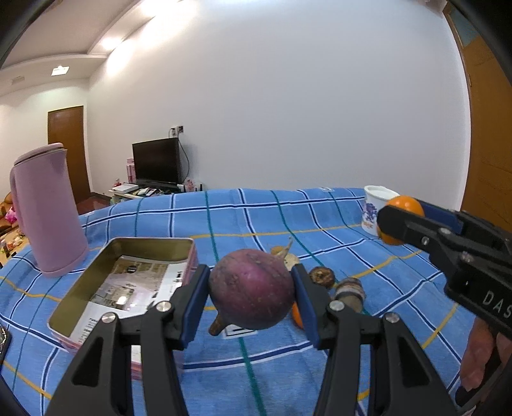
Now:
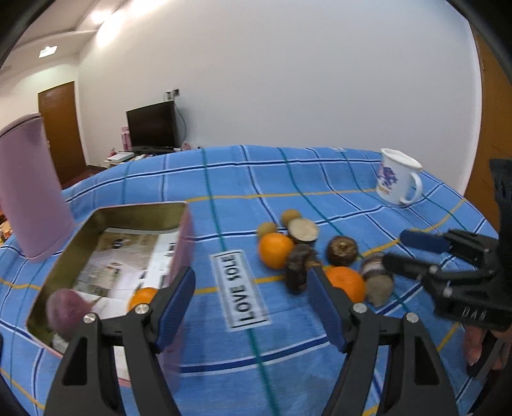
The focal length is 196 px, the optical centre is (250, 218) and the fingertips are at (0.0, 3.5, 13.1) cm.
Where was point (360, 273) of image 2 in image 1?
[333, 295]
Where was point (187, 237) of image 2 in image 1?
[192, 267]
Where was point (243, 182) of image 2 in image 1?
[240, 222]
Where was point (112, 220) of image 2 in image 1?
[127, 249]
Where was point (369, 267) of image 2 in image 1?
[340, 290]
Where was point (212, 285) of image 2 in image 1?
[211, 305]
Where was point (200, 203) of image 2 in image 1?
[203, 240]
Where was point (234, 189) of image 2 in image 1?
[232, 228]
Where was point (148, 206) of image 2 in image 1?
[159, 240]
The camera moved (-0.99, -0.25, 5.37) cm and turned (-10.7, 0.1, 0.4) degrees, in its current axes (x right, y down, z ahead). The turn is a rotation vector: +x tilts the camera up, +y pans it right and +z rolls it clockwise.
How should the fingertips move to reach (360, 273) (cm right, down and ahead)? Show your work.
In image 1: (333, 295)
Lens distortion: too large to triangulate
Depth ≈ 16.7 cm
Right of the camera ≈ 10.9 cm
Down from the camera ≈ 5.4 cm
From the fingertips = (right, down, depth) - fingertips = (10.9, 5.4, 16.7) - (0.0, 3.5, 13.1) = (10.9, 1.9, 3.6) cm
Between the fingers? no
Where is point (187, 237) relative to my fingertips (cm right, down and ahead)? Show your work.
In image 1: (192, 267)
Lens distortion: small
Corrected for the turn = (192, 267) rotated by (10.7, -0.1, -0.4) degrees = (193, 230)
Shift in y = 230 - 237 = -7 px, too small to triangulate
Depth ≈ 19.5 cm
Right of the camera ≈ -6.6 cm
Down from the camera ≈ 1.9 cm
From the fingertips = (right, down, depth) - fingertips = (-6.6, 1.9, 19.5) - (0.0, 3.5, 13.1) = (-6.6, -1.6, 6.4) cm
Between the fingers? no
